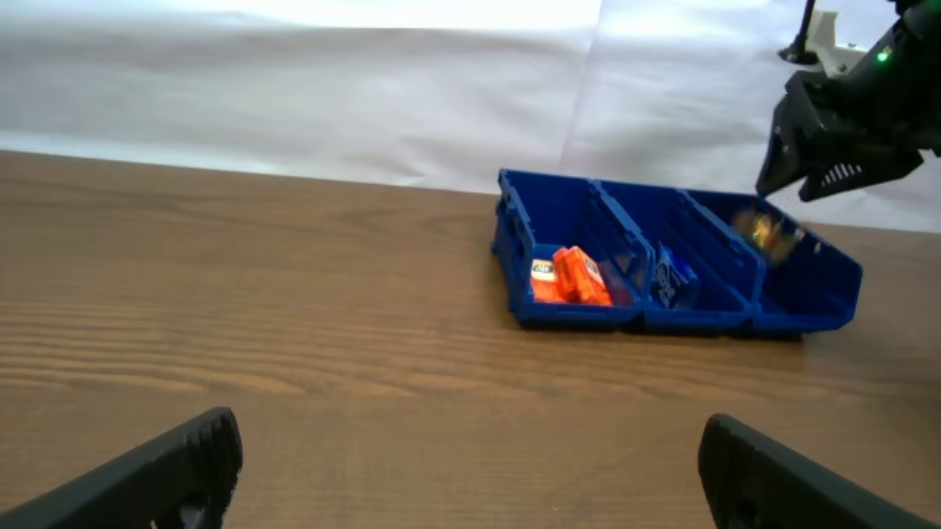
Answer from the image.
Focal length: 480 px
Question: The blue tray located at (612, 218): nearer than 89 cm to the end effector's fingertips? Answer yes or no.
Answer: yes

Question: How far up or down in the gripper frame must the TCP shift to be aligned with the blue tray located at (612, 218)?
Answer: down by 7.7 cm

